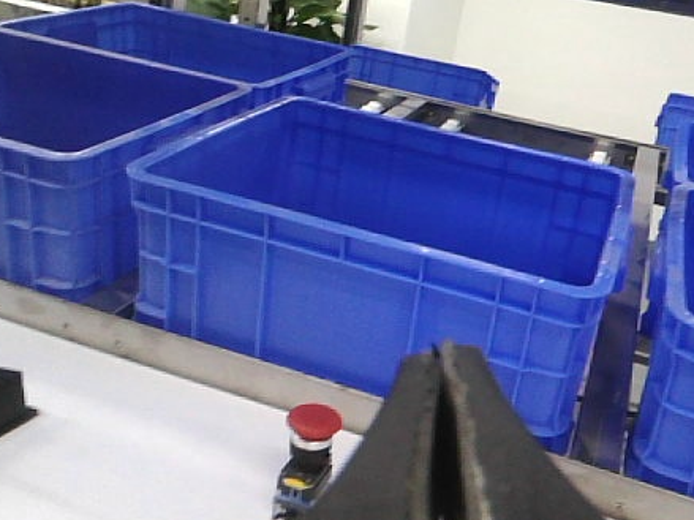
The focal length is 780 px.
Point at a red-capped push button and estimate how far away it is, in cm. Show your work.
Pixel: (313, 421)
Edge pixels: (288, 422), (342, 422)
Size in the image = 342 - 288 = 54 px
Actual size: about 3.7 cm
Distance from the camera = focal length * actual size / size in the image = 780 * 3.7 / 54 = 53.4 cm
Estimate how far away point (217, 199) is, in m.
0.650
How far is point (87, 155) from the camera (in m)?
0.706
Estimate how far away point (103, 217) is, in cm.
74.9
